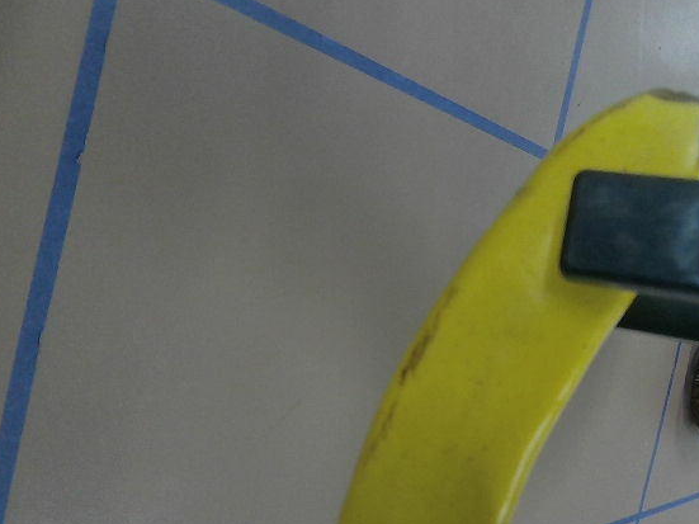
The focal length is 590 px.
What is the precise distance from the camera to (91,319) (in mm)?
301

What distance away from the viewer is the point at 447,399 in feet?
0.373

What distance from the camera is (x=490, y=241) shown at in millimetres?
121

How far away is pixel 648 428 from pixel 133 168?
0.748 meters

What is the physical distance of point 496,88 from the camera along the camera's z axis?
0.466 metres

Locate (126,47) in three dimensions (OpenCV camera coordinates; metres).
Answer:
(-0.108, -0.104, 0.288)

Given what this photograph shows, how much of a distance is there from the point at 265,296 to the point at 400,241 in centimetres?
11.5

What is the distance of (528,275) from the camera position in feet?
0.380

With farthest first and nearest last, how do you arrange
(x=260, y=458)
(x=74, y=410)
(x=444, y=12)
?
(x=444, y=12), (x=260, y=458), (x=74, y=410)

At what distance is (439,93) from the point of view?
42.7cm

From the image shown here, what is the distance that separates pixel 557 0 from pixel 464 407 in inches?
19.04

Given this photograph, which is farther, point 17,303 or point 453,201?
point 453,201

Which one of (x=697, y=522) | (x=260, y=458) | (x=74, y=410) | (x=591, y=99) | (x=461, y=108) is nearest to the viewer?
(x=74, y=410)

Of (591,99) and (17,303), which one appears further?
(591,99)

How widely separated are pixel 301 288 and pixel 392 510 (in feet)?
0.890

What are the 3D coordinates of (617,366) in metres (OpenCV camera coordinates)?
(0.316, 0.123, 0.687)

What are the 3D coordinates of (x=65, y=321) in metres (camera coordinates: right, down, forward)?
(-0.139, 0.029, 0.293)

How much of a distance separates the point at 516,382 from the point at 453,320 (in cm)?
1.7

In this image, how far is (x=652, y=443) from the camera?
2.611ft

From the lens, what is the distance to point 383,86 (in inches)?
15.47

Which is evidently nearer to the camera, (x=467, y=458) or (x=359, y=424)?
(x=467, y=458)

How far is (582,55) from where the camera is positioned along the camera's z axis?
53.2cm

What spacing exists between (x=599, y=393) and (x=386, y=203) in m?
0.416
